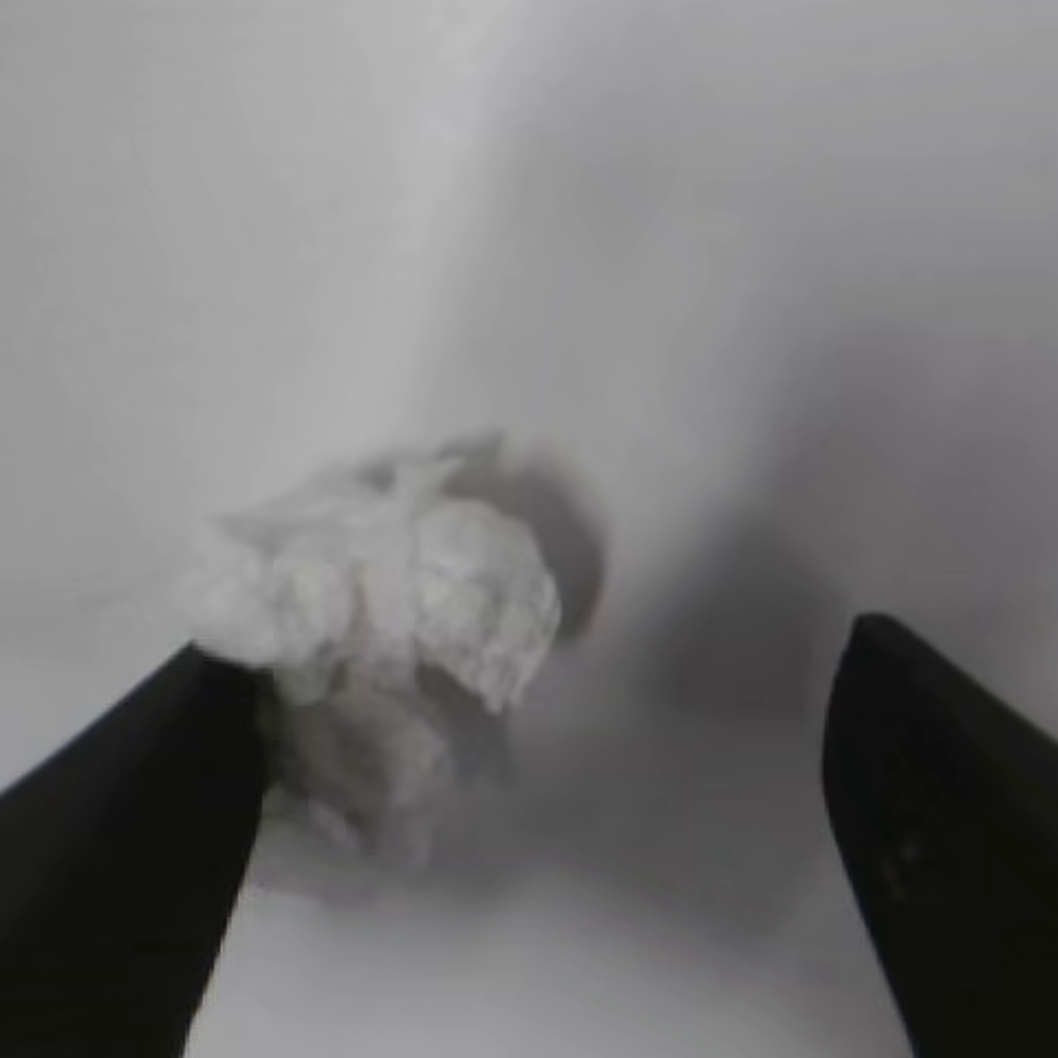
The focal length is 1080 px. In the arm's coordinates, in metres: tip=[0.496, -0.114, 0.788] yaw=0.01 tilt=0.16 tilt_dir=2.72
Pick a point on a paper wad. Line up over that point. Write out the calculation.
Paper wad: at (382, 620)
Spot straight below the gripper: (565, 645)
Gap right in the picture ≈ -0.018 m
Gap up in the picture ≈ 0.012 m
Picture right, in the arm's axes = (cos(yaw), sin(yaw)) = (cos(0.01), sin(0.01)) = (1.000, 0.010)
Picture up, in the arm's axes = (-sin(yaw), cos(yaw)) = (-0.010, 1.000)
Move = gap right * picture right + gap up * picture up = -0.018 * (1.000, 0.010) + 0.012 * (-0.010, 1.000) = (-0.018, 0.012) m
Target = tip + move = (0.496, -0.114) + (-0.018, 0.012) = (0.478, -0.102) m
Length of the move = sqrt((-0.018)^2 + 0.012^2) = 0.022 m
Lined up already (within 0.02 m)? 0.022 >= 0.02, so no
